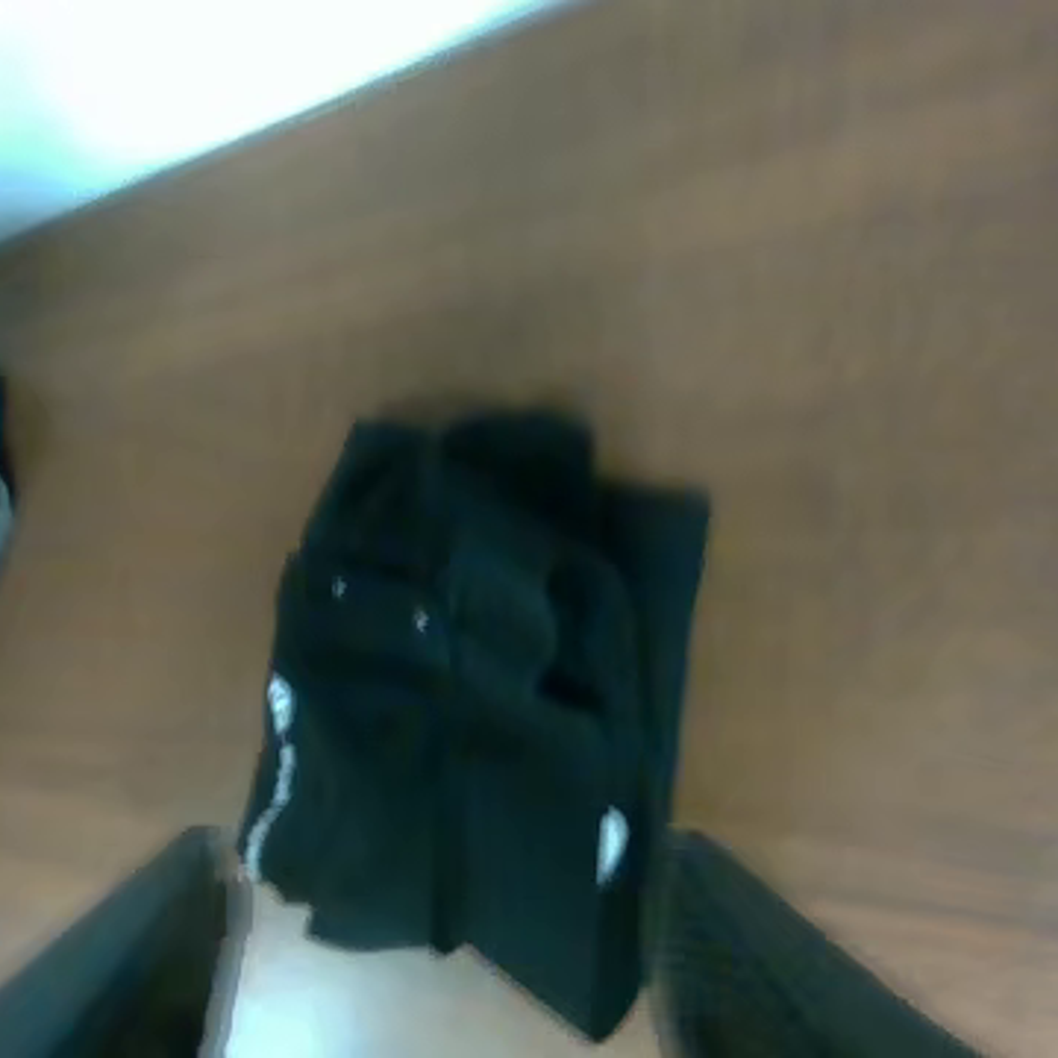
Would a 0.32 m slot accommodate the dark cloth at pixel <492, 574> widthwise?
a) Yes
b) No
a

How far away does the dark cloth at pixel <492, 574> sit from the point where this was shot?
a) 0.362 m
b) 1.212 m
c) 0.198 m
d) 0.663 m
a

